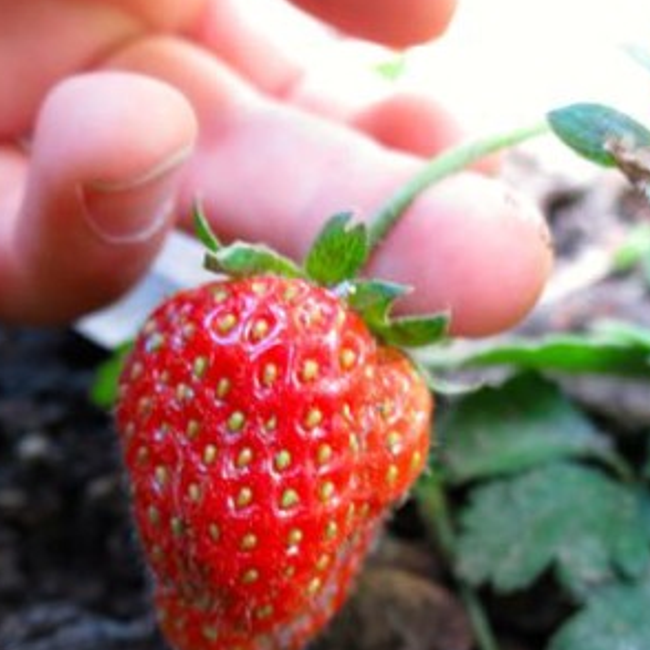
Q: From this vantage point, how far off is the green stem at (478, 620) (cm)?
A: 17.3 centimetres
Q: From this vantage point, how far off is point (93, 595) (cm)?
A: 17.6 centimetres
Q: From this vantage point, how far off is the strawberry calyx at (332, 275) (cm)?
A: 14.9 centimetres
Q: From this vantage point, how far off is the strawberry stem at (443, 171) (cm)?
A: 15.2 centimetres
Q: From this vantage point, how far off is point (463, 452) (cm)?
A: 17.5 centimetres
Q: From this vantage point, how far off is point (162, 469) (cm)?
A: 14.3 centimetres
